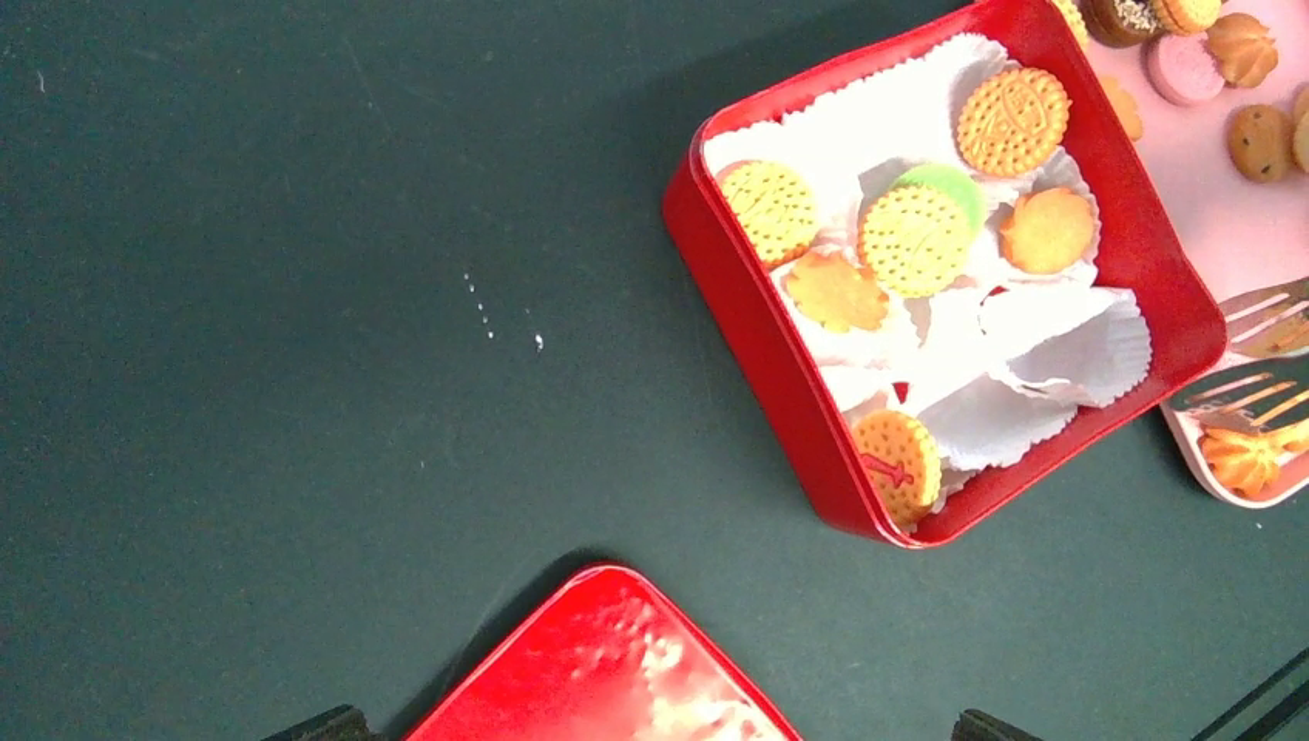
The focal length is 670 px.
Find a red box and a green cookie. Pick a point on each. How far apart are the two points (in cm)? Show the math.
Red box: pixel (1143, 263), depth ≈ 30.0 cm
Green cookie: pixel (942, 178), depth ≈ 30.0 cm
Difference across the image ≈ 9.9 cm
Depth difference = 30.0 - 30.0 = 0.0 cm
Straight-line distance = √(difference across the image² + depth difference²) = √(9.9² + 0.0²) = 9.9 cm
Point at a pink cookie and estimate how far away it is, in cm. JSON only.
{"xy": [1187, 81], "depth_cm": 35.4}
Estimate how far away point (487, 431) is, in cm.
27.7
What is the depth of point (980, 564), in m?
0.312
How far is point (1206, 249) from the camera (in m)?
0.354
